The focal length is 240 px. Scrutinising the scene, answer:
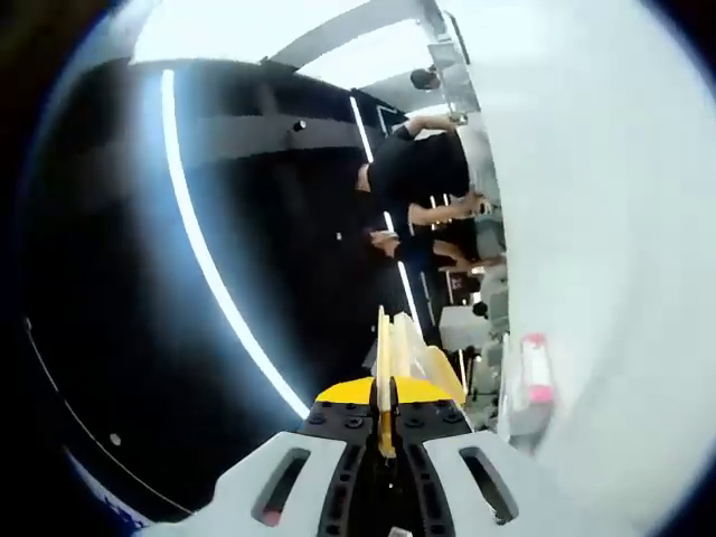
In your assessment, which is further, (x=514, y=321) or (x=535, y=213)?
(x=514, y=321)

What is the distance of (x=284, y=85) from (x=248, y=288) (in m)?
2.712

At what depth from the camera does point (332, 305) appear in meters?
3.004

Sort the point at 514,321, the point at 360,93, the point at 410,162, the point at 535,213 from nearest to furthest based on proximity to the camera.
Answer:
the point at 535,213, the point at 514,321, the point at 410,162, the point at 360,93

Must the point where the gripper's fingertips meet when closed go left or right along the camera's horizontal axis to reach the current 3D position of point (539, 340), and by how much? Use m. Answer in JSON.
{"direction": "right", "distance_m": 0.264}

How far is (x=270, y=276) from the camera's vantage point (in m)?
2.274

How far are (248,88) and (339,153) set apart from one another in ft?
5.656

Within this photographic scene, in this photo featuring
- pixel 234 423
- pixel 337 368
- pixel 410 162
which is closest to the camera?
pixel 410 162

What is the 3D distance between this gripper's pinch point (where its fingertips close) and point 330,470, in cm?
8.7

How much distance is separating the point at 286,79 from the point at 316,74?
2.088 ft

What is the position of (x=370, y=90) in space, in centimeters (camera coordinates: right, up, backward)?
(-23.6, 370.8, -378.7)

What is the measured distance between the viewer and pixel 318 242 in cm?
286.6

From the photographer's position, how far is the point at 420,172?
46.85 inches

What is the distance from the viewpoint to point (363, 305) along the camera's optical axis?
3514 millimetres

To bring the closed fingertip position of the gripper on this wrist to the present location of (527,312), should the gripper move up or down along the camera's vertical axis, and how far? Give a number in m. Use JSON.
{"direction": "down", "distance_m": 0.053}

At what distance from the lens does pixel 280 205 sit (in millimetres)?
2401

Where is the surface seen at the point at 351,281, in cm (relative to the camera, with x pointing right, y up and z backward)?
(-43.2, -13.4, -334.4)

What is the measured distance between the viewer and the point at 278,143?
2.331 metres

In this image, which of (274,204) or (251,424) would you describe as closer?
(251,424)

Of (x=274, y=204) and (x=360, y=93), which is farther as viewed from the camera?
(x=360, y=93)

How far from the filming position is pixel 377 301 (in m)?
3.839

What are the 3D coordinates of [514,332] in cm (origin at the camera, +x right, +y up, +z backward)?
(56.8, -26.3, -88.9)

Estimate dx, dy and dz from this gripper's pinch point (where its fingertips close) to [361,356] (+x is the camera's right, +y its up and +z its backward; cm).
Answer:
(-31.9, -121.6, -327.9)

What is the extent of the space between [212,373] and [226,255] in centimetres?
110.0

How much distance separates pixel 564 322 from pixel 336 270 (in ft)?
9.806

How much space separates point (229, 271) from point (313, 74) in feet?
10.472

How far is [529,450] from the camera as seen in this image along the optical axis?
1.002 feet
